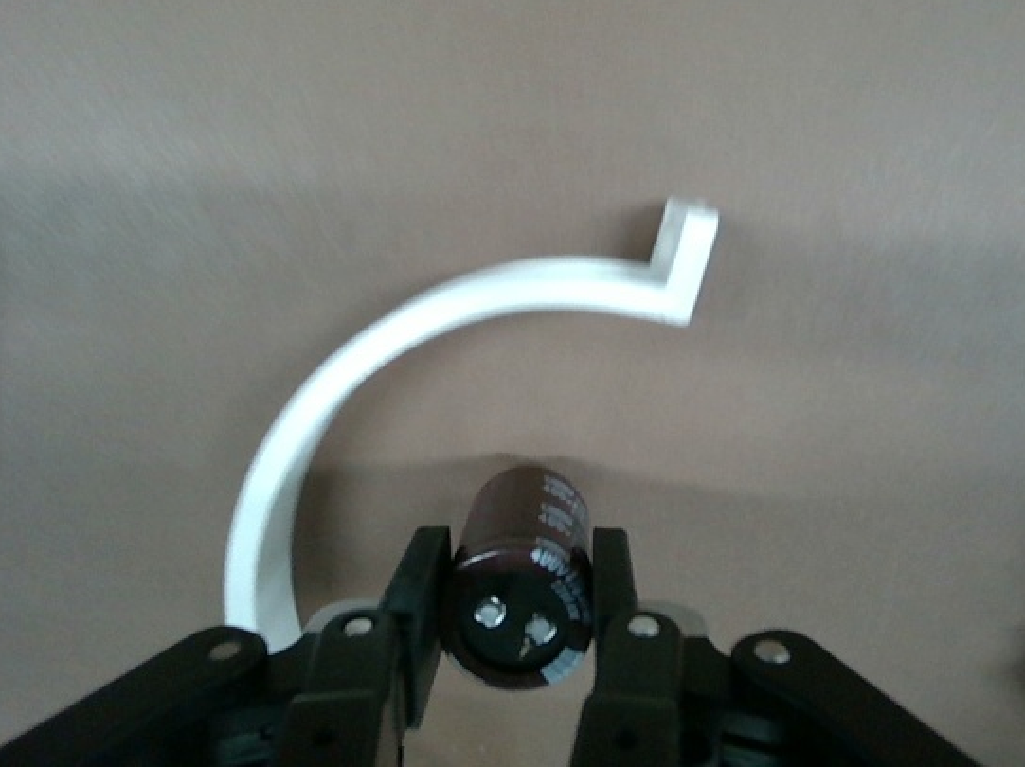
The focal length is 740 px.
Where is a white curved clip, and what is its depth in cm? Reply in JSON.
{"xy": [389, 341], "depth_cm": 16.0}
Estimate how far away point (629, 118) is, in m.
0.178
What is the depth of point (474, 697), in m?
0.197
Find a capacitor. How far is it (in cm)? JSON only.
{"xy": [521, 567], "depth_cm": 14.3}
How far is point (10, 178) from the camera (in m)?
0.175
